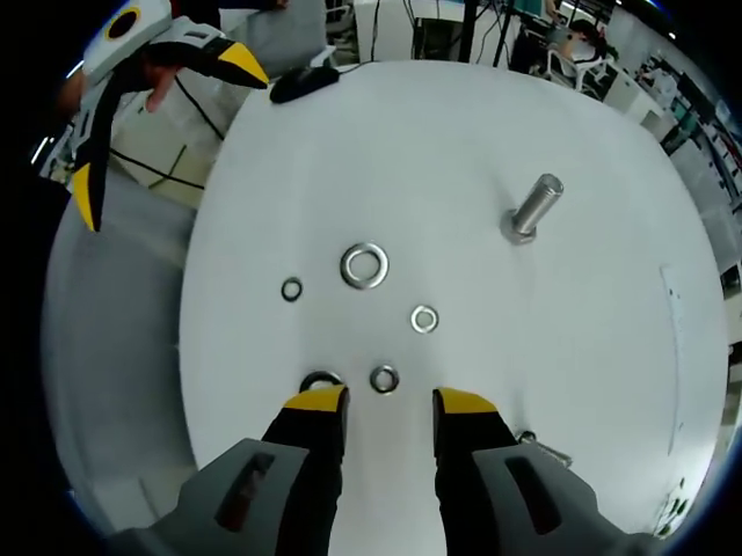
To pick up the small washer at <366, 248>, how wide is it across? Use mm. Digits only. 33
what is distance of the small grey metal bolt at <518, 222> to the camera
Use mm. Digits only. 162
